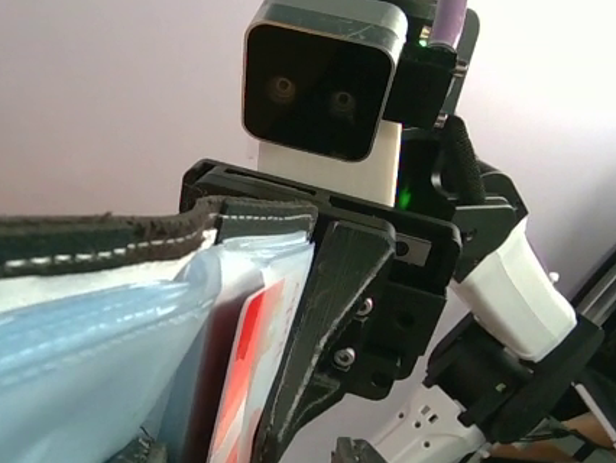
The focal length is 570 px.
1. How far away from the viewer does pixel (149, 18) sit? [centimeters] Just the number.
69.4
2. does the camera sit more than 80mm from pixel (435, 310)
yes
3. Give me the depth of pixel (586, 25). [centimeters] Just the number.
72.4
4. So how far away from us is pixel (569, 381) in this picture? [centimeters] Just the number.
47.2
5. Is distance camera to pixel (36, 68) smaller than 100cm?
yes
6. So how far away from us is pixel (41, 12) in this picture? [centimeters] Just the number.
68.5
